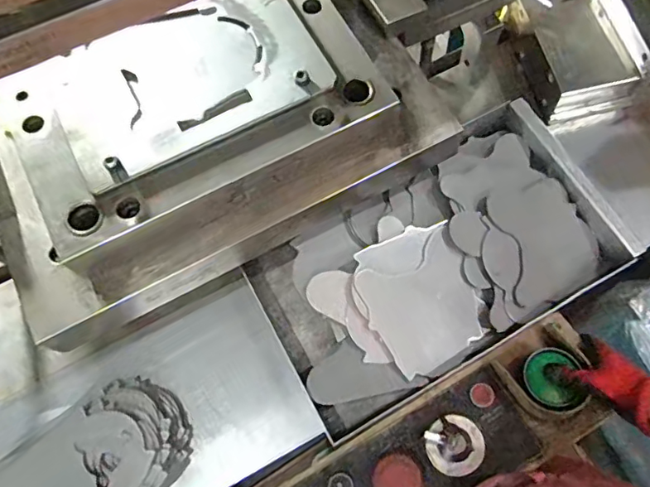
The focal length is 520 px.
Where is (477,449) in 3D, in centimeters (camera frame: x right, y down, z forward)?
(18.3, 24.7, 61.1)

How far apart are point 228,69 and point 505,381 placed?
0.48 meters

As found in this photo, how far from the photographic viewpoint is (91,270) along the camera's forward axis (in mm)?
489

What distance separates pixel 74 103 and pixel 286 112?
0.19 meters

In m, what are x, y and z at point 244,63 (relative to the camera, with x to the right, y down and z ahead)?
(-0.074, -0.169, 0.505)

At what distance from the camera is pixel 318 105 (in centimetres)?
48.0

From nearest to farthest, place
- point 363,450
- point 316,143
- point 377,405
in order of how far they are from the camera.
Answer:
point 316,143, point 377,405, point 363,450

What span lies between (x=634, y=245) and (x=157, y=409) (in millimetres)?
547

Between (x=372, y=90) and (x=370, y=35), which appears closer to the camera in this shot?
(x=372, y=90)

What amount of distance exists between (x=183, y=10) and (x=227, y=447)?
1.482 ft

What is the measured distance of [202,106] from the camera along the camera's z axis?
0.49 metres

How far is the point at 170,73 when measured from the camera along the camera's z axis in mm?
506

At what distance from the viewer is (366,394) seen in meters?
0.56

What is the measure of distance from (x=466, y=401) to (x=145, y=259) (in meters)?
0.41

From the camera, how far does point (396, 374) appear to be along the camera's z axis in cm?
54.4

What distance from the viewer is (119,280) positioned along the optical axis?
1.626ft

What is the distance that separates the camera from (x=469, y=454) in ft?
1.99

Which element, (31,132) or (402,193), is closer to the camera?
(31,132)

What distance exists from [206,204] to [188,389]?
23.5cm

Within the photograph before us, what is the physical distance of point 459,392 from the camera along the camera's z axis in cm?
63.8

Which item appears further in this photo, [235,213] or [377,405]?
[377,405]

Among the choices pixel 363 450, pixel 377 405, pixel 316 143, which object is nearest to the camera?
pixel 316 143

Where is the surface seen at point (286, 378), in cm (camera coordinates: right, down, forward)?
(-4.1, 15.1, 59.5)
